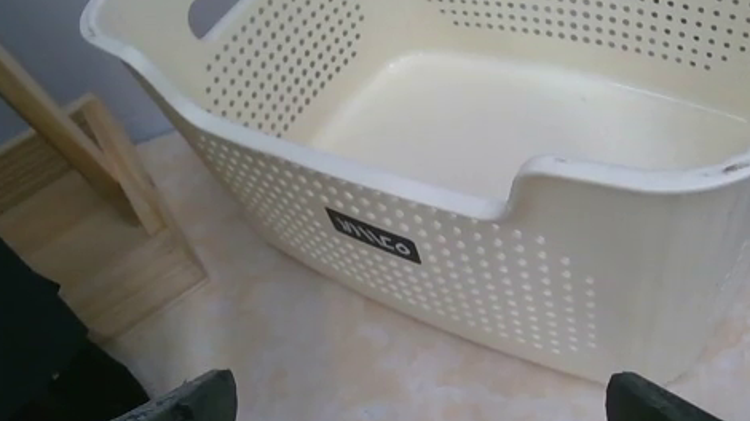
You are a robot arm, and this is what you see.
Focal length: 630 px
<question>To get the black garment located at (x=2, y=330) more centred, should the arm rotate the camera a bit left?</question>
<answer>yes</answer>
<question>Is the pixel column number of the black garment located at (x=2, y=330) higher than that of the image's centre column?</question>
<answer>no</answer>
